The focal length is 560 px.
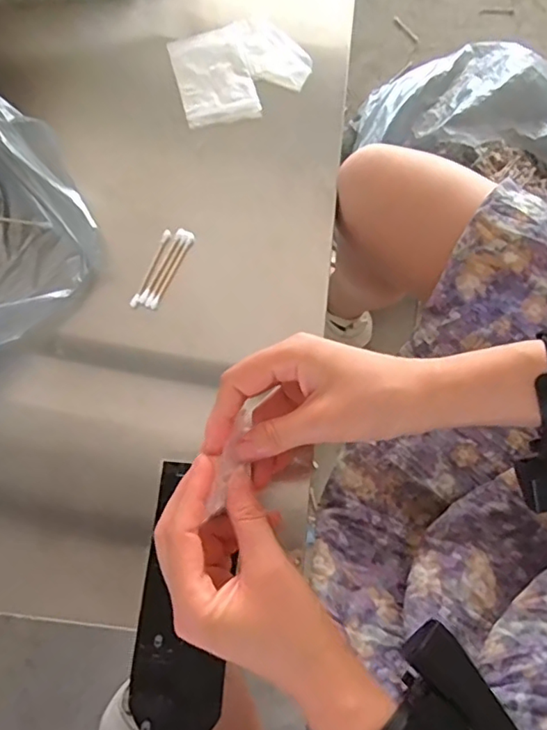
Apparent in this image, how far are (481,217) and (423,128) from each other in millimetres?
693

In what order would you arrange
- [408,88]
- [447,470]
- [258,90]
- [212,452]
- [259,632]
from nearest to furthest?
[259,632]
[212,452]
[447,470]
[258,90]
[408,88]

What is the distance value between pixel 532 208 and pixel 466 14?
1.084m

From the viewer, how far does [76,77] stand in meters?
0.555

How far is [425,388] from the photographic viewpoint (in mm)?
296

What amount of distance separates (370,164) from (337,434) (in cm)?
24.6

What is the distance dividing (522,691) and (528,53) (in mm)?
1044

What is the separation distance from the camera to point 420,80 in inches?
39.39

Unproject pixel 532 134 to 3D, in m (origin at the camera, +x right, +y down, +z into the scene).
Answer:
(0.466, -0.415, 1.002)

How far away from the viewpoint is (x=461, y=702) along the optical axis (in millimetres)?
305

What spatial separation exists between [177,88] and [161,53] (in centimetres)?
5.3

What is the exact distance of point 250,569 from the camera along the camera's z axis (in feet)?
0.956

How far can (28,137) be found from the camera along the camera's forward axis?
0.468 metres

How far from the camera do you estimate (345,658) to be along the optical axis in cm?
29.3

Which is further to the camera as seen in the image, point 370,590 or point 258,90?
point 258,90

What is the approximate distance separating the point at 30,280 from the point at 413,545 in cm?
37.7

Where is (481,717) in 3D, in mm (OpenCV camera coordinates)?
(113, 191, 302)

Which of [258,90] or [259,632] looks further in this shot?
[258,90]

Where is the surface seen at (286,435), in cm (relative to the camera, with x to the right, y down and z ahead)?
(0.7, 3.9, 30.9)

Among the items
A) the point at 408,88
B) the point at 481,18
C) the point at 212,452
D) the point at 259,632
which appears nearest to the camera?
the point at 259,632

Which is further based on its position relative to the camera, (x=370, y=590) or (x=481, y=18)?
(x=481, y=18)

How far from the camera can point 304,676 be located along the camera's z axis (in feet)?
0.931

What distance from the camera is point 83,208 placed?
452mm
